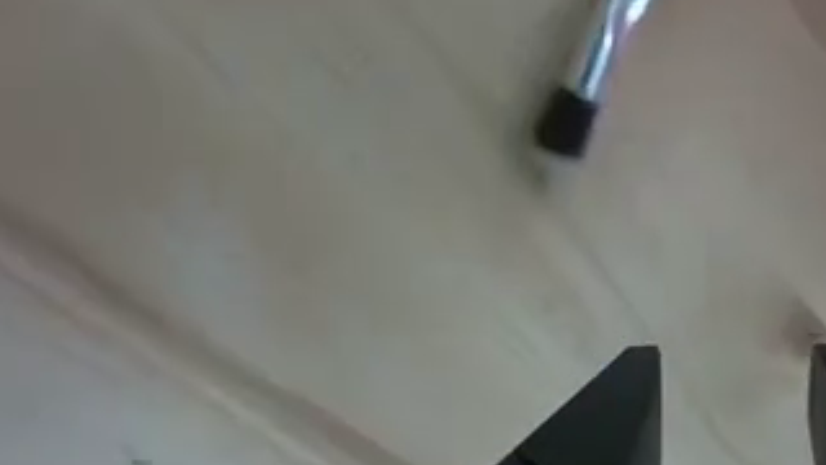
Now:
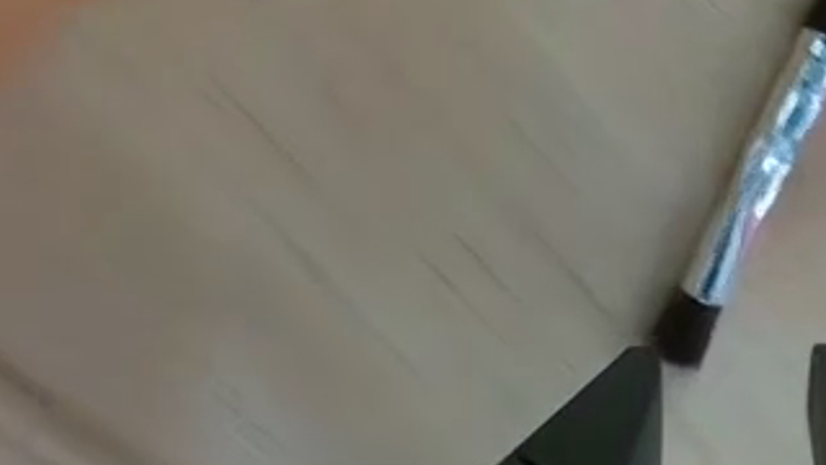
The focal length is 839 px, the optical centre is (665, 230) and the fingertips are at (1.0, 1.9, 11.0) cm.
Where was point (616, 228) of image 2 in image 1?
[499, 25]
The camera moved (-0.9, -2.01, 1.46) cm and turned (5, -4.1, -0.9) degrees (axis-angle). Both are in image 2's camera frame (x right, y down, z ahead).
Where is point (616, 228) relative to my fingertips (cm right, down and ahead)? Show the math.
Match in image 1: (499, 25)
Lens distortion: small
Without the rotation = (499, 25) rotated by (-5, 4.1, 0.9) degrees = (566, 101)
Shift in y = 101 − 228 = -127 px
Pixels from centre = 101 − 230 = -129 px
Depth = (focal length × move down − pixels from centre × move ahead) ÷ shift = (839 × (-2.01) − (-129) × 1.46) ÷ (-127) = (-1686.39 − (-188.34)) ÷ (-127) = -1498.05 ÷ (-127) = 11.8 cm
Right of the camera = (x − centre x) × depth ÷ focal length = (616 − 665) × 11.8 ÷ 839 = -0.7 cm
Down from the camera = (y − centre y) × depth ÷ focal length = (228 − 230) × 11.8 ÷ 839 = 0.0 cm
From the fingertips = (right, down, depth) − fingertips = (-0.7, 0.0, 11.8) − (1.0, 1.9, 11.0) = (-1.7, -1.9, 0.8) cm
Is that point where the fingertips would close? maybe
